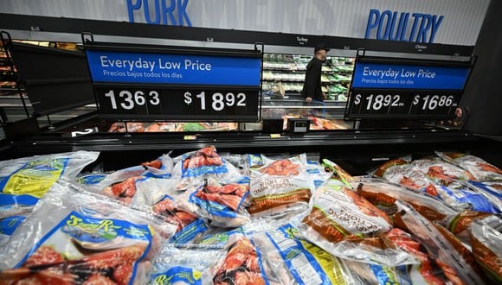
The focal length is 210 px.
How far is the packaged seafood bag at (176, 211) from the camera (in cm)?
84.5
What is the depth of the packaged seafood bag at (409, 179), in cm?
113.3
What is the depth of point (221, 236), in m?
0.780
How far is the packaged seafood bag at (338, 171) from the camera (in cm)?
117.3
